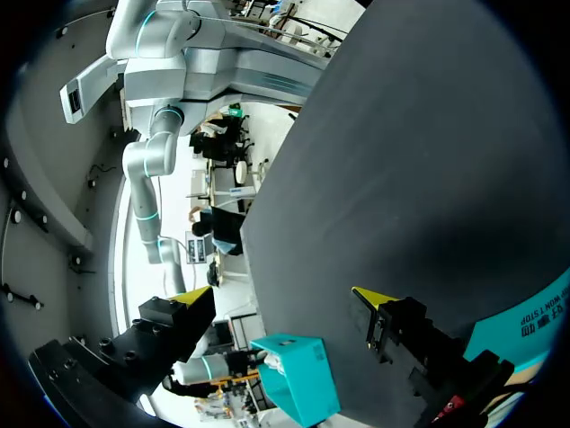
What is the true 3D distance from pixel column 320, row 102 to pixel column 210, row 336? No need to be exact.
About 285 cm, straight-line.

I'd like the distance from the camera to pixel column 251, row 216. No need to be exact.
102 cm from the camera.

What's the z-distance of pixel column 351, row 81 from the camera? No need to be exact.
It's 35 cm away.

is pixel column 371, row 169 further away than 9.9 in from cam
Yes

